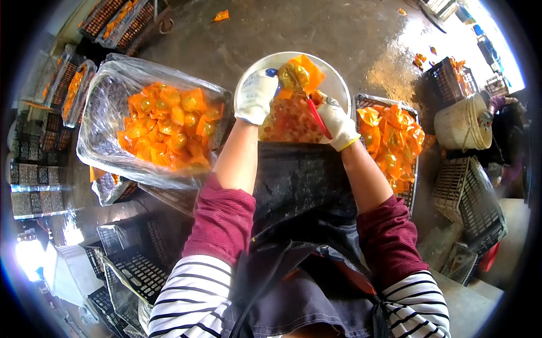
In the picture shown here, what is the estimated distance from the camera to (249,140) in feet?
0.96

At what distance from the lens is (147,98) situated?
0.44 meters

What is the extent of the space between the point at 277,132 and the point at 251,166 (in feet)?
1.20

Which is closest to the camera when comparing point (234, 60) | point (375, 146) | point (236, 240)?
point (236, 240)

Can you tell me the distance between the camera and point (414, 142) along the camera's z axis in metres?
0.49

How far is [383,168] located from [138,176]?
768mm

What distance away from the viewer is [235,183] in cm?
28.0

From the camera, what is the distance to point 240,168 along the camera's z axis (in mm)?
282

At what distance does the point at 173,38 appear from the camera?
896mm

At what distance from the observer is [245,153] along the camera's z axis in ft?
0.94

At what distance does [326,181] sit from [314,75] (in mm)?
222

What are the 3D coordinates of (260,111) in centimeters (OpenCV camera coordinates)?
(-2.1, -9.4, 29.8)

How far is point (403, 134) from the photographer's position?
19.20 inches

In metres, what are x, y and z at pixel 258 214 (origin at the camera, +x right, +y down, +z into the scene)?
(-0.028, 0.106, 0.361)

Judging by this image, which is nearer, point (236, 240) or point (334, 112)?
point (236, 240)

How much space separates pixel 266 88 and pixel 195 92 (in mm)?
274

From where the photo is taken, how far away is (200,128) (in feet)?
1.57

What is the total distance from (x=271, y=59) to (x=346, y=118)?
304 mm

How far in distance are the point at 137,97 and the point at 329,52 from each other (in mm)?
931

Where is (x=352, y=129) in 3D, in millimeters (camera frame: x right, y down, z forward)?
(157, -69, 312)

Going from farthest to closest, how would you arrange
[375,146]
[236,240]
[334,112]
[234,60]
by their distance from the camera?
[234,60]
[375,146]
[334,112]
[236,240]

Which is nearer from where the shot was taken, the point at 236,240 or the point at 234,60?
the point at 236,240
